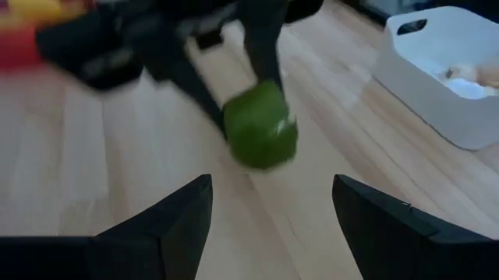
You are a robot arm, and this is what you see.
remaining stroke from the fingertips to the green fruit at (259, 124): 3 cm
